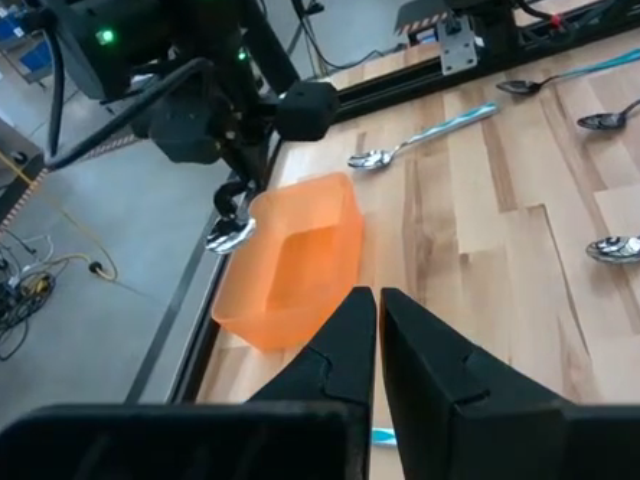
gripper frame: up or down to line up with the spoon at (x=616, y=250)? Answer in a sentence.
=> In the gripper's frame, the vertical direction toward the spoon at (x=616, y=250) is down.
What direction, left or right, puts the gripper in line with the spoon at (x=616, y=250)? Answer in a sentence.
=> The spoon at (x=616, y=250) lies to the gripper's right.
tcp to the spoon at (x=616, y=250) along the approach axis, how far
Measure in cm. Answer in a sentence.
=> To be level with the spoon at (x=616, y=250), the gripper must still advance 24.7 cm.
